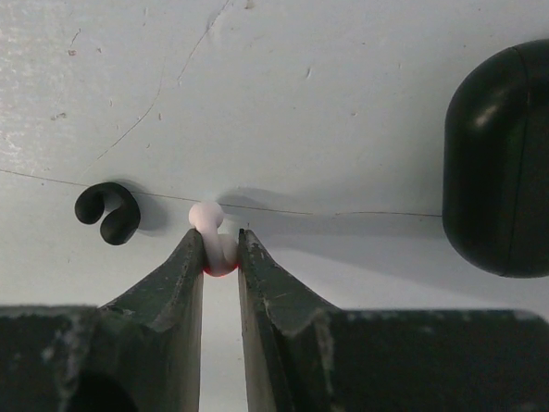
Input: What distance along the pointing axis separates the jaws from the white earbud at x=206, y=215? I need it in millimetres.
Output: 7 mm
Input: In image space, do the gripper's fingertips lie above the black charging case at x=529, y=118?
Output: no
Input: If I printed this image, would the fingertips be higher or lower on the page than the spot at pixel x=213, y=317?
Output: higher
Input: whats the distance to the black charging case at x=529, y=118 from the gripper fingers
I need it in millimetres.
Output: 98 mm
